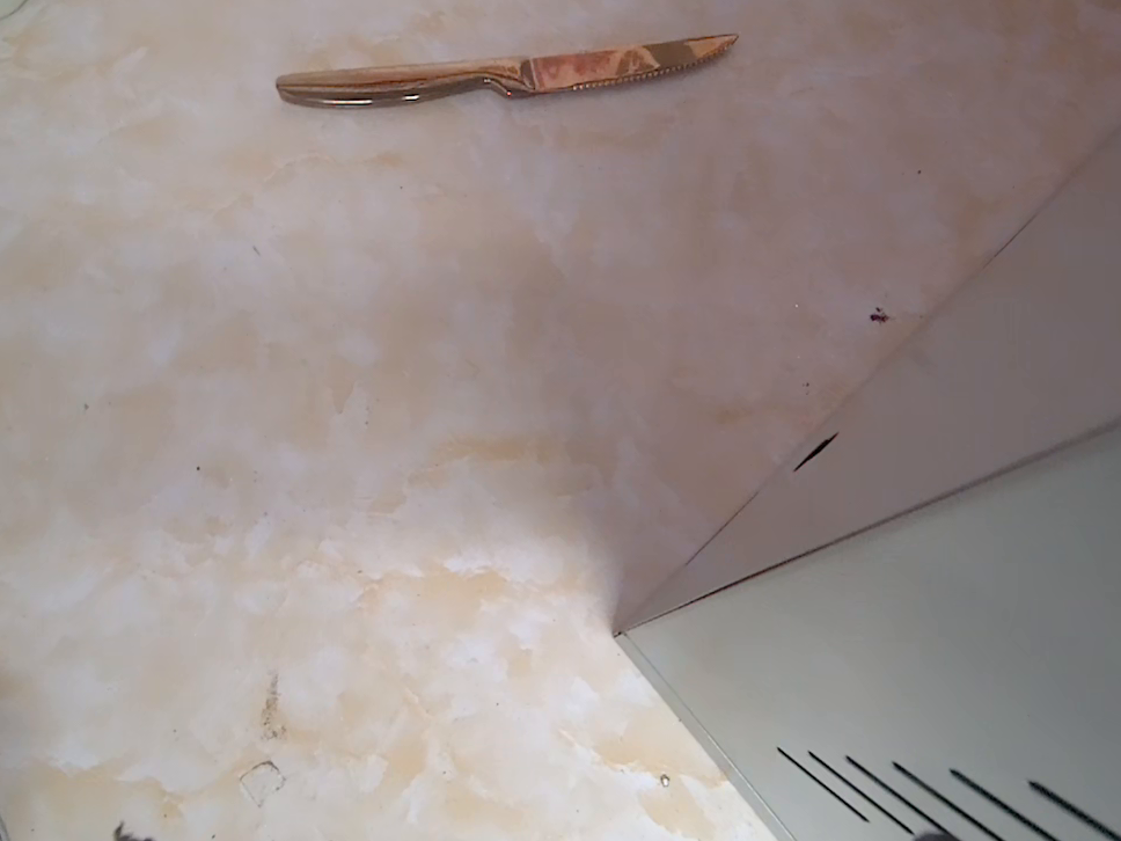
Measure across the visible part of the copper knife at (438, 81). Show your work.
Actual size ≈ 20.4 cm
Edges: (281, 96), (718, 57)
Size in the image = sqrt((718 - 281)^2 + (96 - 57)^2) = 439 px
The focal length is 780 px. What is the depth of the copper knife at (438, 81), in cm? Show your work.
Depth = focal length * actual size / size in the image = 780 * 20.4 / 439 = 36.2 cm
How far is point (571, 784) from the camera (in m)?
0.28
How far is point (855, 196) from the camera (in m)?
0.36
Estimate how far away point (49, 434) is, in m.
0.30
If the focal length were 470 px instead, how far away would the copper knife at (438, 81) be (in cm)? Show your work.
Depth = focal length * actual size / size in the image = 470 * 20.4 / 439 = 21.8 cm
